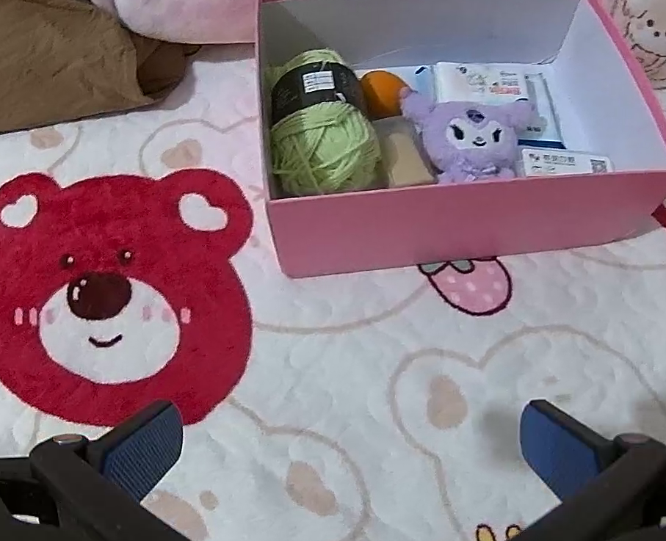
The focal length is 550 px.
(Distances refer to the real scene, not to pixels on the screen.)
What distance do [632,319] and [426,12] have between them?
0.988 ft

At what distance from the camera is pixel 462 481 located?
0.329 m

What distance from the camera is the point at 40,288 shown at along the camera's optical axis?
389 millimetres

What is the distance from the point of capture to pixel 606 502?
71mm

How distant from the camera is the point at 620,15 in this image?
43.2cm

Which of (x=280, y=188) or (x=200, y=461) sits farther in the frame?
(x=280, y=188)

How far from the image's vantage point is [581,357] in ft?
1.202

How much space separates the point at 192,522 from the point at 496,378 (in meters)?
0.224

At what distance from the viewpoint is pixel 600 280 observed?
0.395 meters

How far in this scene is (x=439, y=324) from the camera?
38.2 centimetres

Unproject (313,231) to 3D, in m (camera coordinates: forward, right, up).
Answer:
(0.339, -0.012, 0.024)

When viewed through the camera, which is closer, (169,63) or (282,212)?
(282,212)

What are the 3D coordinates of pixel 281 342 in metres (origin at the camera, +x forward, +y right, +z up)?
(0.376, -0.035, -0.049)

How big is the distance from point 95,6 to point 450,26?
309 millimetres

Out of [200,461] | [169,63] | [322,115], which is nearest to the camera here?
[200,461]

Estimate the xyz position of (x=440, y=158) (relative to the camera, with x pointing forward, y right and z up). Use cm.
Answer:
(40.6, 8.1, 8.5)

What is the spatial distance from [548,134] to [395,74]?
5.85 inches

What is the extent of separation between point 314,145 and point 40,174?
10.02 inches

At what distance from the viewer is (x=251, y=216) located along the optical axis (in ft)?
1.384

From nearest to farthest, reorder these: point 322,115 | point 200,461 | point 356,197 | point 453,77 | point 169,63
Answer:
point 356,197
point 200,461
point 322,115
point 453,77
point 169,63

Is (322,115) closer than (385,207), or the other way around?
(385,207)

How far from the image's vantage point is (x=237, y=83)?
48.0cm

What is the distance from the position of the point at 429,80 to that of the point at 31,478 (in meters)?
0.442
